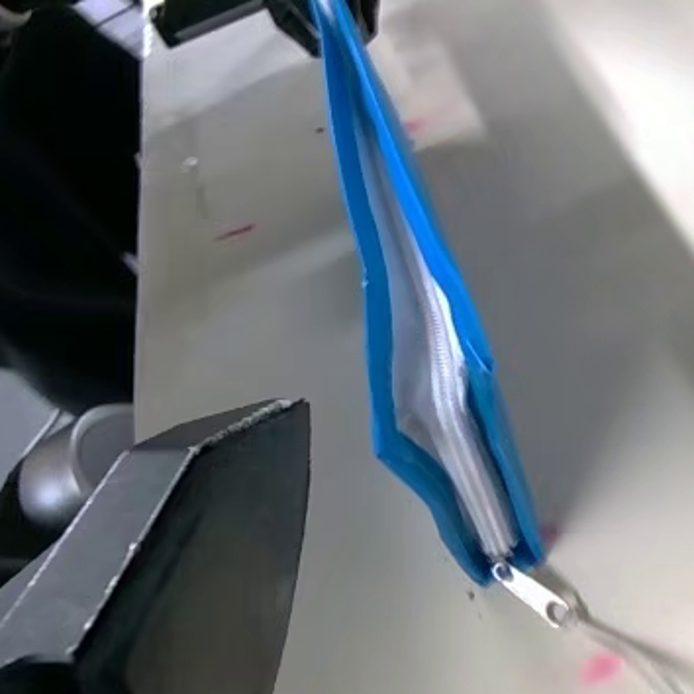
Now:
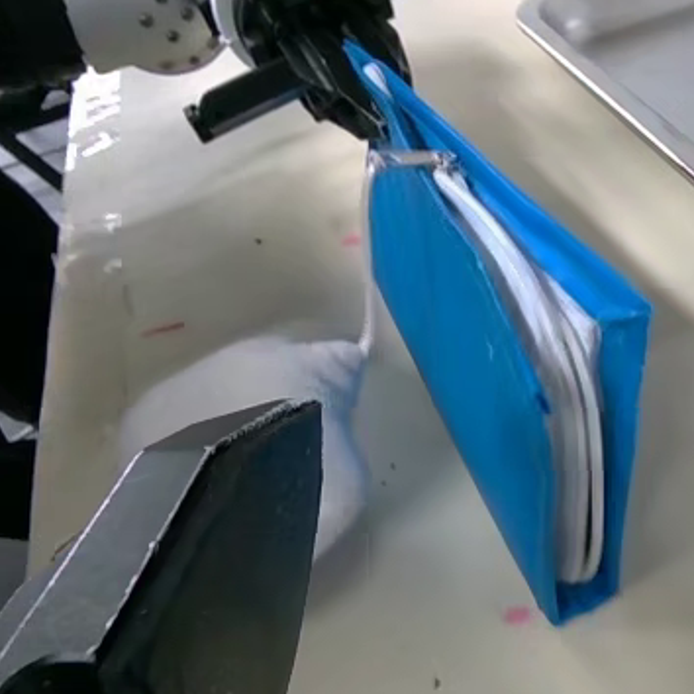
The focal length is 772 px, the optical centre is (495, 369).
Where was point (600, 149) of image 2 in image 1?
[669, 3]
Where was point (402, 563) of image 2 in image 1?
hidden
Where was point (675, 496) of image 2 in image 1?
out of view
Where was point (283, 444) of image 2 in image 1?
on the gripper
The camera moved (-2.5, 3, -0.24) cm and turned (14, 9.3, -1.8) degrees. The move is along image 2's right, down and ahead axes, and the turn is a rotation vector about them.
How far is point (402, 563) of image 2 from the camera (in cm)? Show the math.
Same point in image 1: hidden, so can't triangulate
Depth ≈ 19.4 cm
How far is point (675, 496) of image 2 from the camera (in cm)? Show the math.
Same point in image 1: out of view, so can't triangulate
Depth ≈ 19.4 cm
